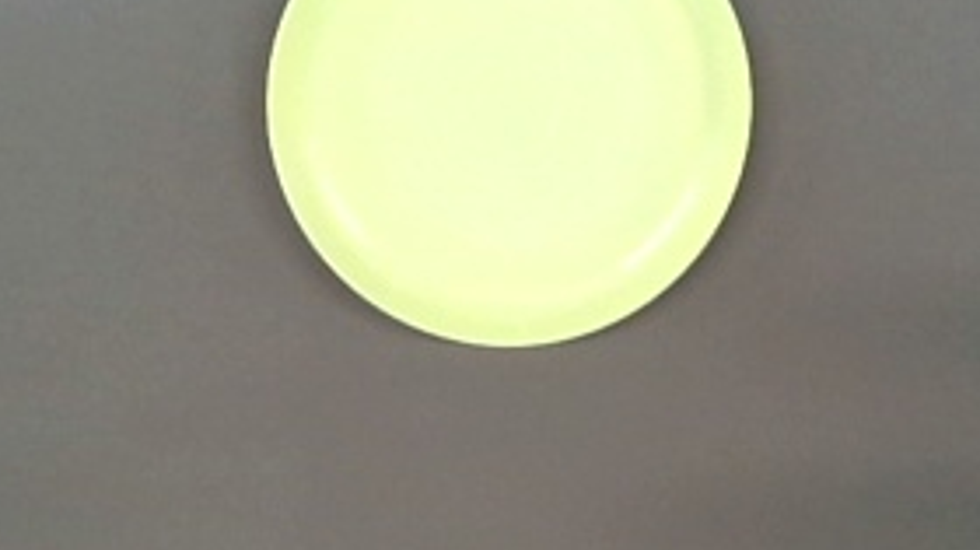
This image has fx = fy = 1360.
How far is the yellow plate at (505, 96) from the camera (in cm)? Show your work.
True span ≈ 18.6 cm
Edges: (267, 103), (750, 103)
Span in the image = 750 - 267 = 483 px
Depth = focal length · true span / span in the image = 1360 · 18.6 / 483 = 52.4 cm
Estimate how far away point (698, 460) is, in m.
0.566
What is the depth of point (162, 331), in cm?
55.7
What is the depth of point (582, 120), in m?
0.531
